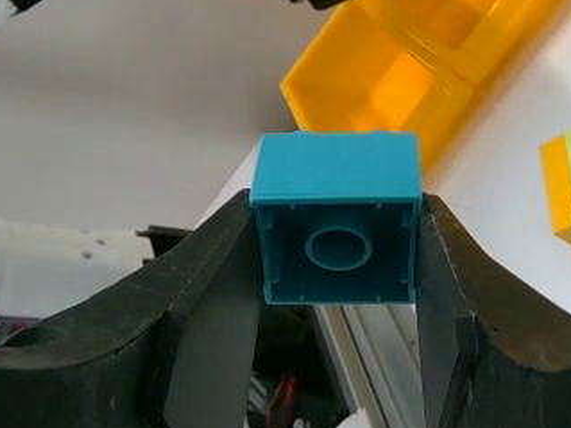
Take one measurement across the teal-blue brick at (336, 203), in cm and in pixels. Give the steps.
Real size ~ 3.5 cm
Edges: (336, 133), (336, 303)
Size in pixels = 303 - 133 = 170 px
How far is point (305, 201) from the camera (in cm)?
12.9
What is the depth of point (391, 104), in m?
0.654
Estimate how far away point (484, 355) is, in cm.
6.7
